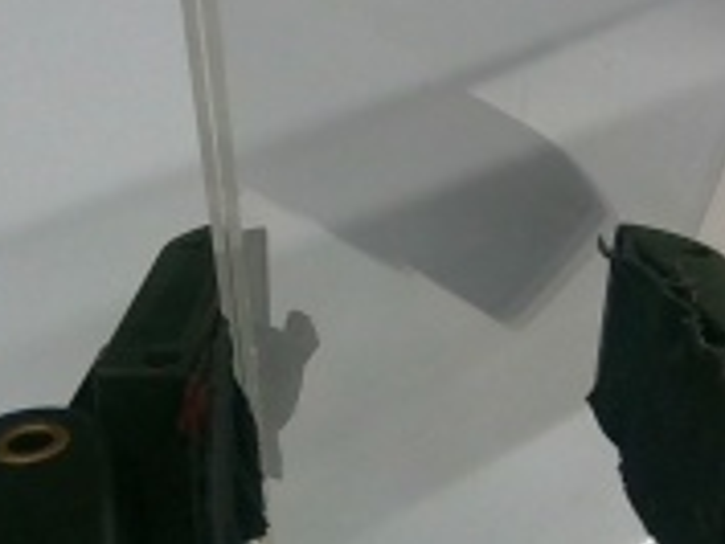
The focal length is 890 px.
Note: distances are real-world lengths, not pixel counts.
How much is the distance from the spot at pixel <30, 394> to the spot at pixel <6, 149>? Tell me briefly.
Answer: Best guess: 0.086 metres.
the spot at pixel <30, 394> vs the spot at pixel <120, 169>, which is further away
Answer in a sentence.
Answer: I think the spot at pixel <120, 169>.
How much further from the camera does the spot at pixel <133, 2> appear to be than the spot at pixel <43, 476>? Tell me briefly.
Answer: Looks like 0.244 metres.
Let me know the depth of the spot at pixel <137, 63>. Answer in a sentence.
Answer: That's 0.288 metres.
